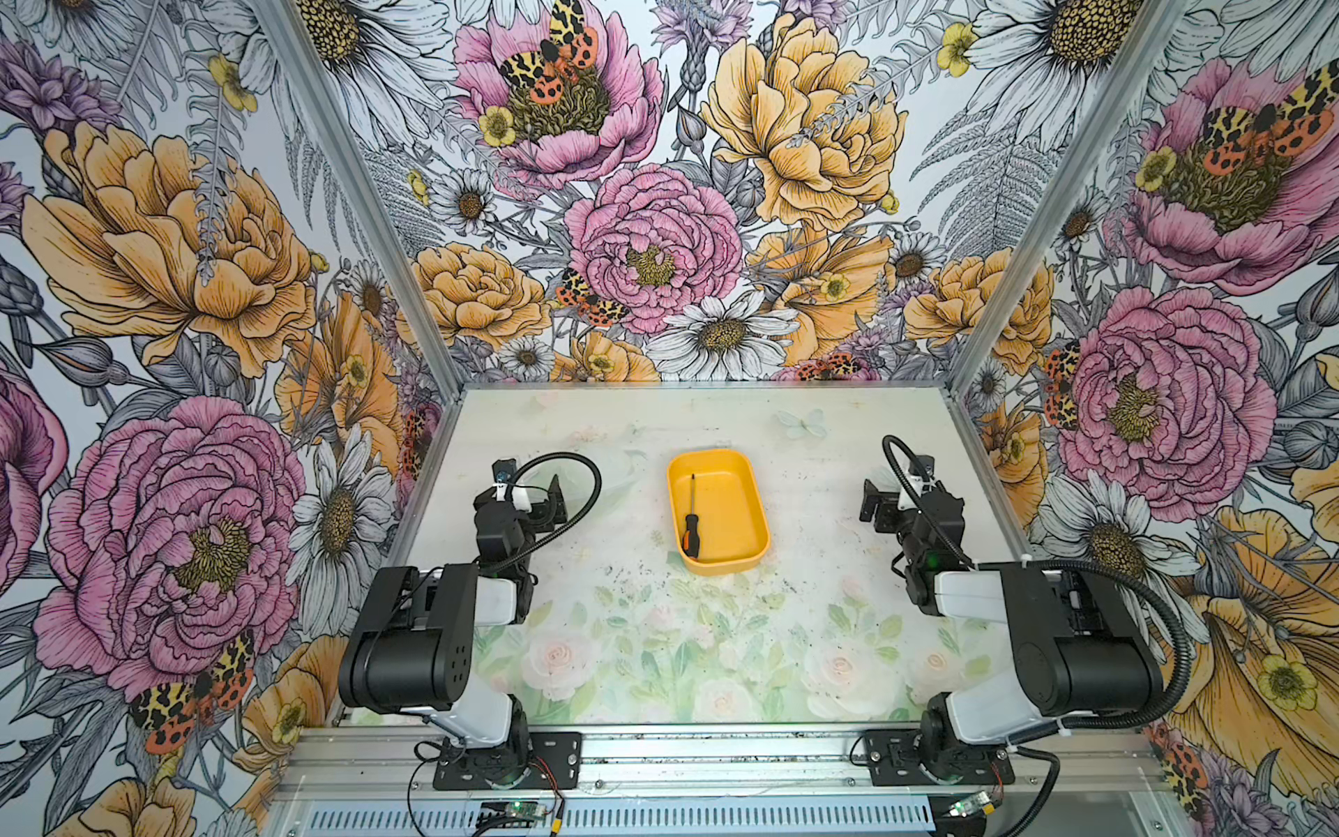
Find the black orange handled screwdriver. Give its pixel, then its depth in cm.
(691, 546), 95.8 cm
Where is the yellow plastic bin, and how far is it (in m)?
(721, 487), 1.056 m
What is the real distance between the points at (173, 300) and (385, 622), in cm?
44.5
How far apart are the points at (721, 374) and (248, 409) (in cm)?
88.3
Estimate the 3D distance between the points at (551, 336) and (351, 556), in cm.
57.5
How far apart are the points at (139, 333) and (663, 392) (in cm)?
87.8
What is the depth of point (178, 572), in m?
0.594
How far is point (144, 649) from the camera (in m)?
0.556
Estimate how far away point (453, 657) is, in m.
0.469
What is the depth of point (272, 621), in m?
0.726
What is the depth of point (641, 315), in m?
1.130
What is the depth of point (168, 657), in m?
0.582
